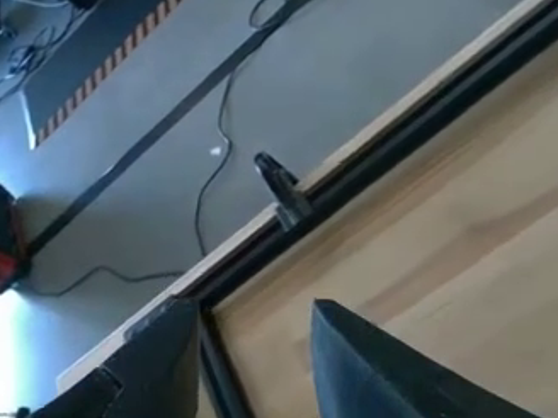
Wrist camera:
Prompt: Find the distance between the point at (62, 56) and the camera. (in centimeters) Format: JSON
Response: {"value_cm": 262.7}

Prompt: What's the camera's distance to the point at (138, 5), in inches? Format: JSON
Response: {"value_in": 95.3}

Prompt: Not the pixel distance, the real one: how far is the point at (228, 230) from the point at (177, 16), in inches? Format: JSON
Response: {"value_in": 41.6}

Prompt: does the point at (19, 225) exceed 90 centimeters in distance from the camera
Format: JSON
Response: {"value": true}

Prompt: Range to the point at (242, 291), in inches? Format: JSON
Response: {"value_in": 17.7}

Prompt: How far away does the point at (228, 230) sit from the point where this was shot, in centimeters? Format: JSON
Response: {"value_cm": 164.6}

